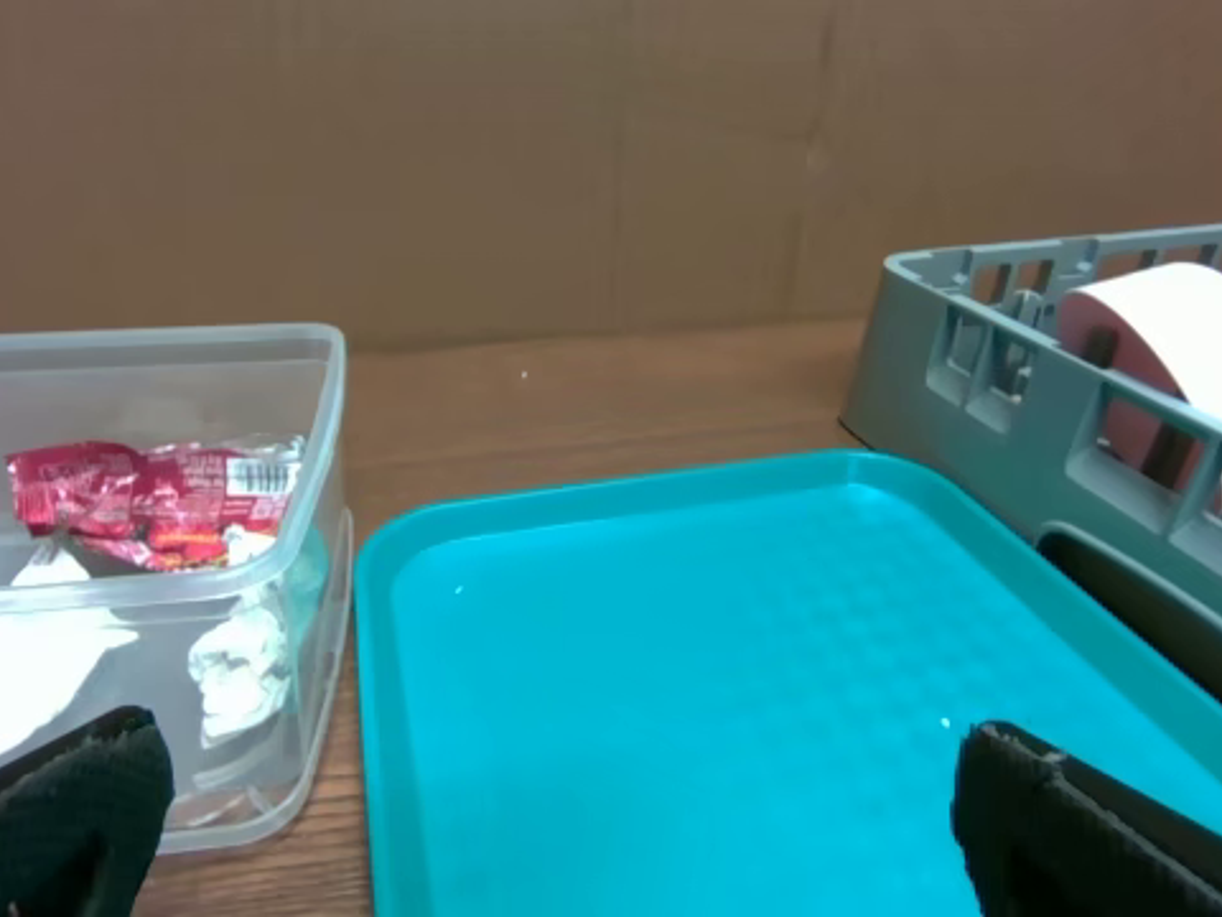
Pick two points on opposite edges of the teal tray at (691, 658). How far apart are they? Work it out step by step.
Physical span ≈ 30.9 cm
Opposite edges: (363, 691), (1185, 677)
Span in the image = √((1185 − 363)² + (691 − 677)²) = 822 px
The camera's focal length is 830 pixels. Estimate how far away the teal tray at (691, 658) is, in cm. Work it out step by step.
Depth = focal length × physical span ÷ span in the image = 830 × 30.9 ÷ 822 = 31.2 cm
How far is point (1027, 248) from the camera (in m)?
0.500
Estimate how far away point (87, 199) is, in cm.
52.7
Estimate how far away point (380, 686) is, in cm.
31.4
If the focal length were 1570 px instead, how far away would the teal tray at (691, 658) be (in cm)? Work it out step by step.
Depth = focal length × physical span ÷ span in the image = 1570 × 30.9 ÷ 822 = 59.0 cm
